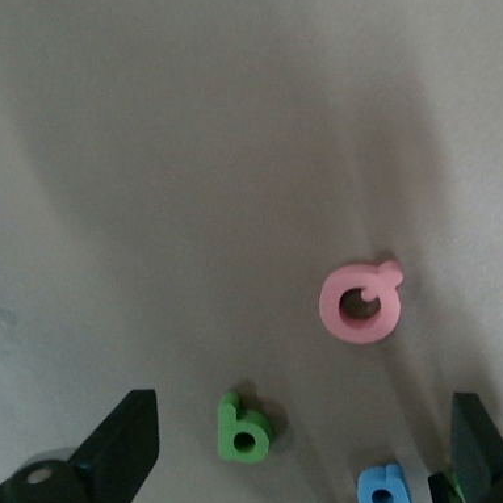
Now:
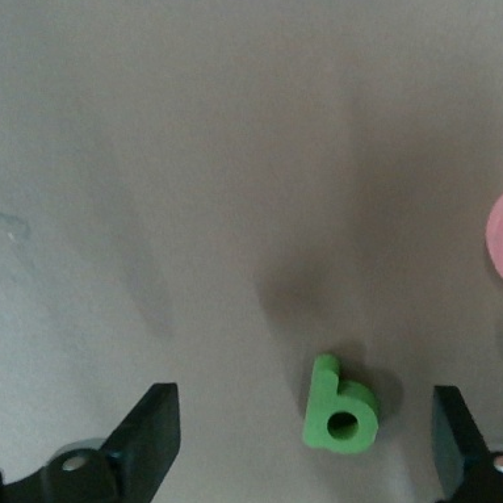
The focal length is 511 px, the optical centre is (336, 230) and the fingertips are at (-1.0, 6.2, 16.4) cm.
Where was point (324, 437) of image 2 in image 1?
[232, 452]
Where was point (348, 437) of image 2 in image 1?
[250, 451]
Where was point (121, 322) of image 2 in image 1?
[86, 378]
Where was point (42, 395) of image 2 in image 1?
[33, 436]
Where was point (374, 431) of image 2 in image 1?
[267, 445]
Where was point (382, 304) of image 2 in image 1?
[262, 354]
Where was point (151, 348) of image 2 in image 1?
[109, 394]
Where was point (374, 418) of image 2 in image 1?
[265, 436]
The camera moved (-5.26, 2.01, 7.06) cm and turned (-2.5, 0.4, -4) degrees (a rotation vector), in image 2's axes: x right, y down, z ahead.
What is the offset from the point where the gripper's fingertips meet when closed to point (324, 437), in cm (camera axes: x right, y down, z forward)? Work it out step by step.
Match in image 1: (232, 452)
Lens distortion: small
With the camera's turn undone = (232, 452) rotated by (2.5, -0.4, 4) degrees = (216, 419)
Parallax in x = 216 - 324 = -108 px
Pixels from centre = 216 - 336 = -120 px
Depth = (focal length * move right - pixels from centre * move ahead) / parallax = (511 * (-5.26) - (-120) * 7.06) / (-108) = (-2687.86 - (-847.2)) / (-108) = -1840.66 / (-108) = 17.0 cm
Right of the camera = (x - centre x) * depth / focal length = (324 - 336) * 17.0 / 511 = -0.4 cm
Down from the camera = (y - centre y) * depth / focal length = (437 - 230) * 17.0 / 511 = 6.9 cm
Offset = (right, down, depth) - fingertips = (-0.4, 6.9, 17.0) - (-1.0, 6.2, 16.4) = (0.6, 0.7, 0.6) cm
Would closing now pinch that exact spot? maybe
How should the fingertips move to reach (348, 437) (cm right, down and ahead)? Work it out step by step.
Match in image 1: (250, 451)
Lens distortion: small
With the camera's turn undone = (250, 451) rotated by (2.5, -0.4, 4) degrees = (234, 419)
Parallax in x = 234 - 348 = -114 px
Pixels from centre = 234 - 336 = -102 px
Depth = (focal length * move right - pixels from centre * move ahead) / parallax = (511 * (-5.26) - (-102) * 7.06) / (-114) = (-2687.86 - (-720.12)) / (-114) = -1967.74 / (-114) = 17.3 cm
Right of the camera = (x - centre x) * depth / focal length = (348 - 336) * 17.3 / 511 = 0.4 cm
Down from the camera = (y - centre y) * depth / focal length = (437 - 230) * 17.3 / 511 = 7.0 cm
Offset = (right, down, depth) - fingertips = (0.4, 7.0, 17.3) - (-1.0, 6.2, 16.4) = (1.4, 0.8, 0.9) cm
Would closing now pinch that exact spot? maybe
